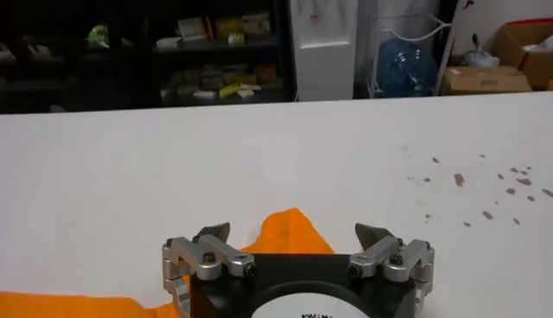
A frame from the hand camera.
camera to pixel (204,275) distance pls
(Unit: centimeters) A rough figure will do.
15 centimeters
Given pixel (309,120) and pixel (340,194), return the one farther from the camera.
pixel (309,120)
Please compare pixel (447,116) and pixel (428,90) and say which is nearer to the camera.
pixel (447,116)
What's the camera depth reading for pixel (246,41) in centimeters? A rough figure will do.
149 centimeters
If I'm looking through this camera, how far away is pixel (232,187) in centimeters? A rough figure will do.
31 centimeters
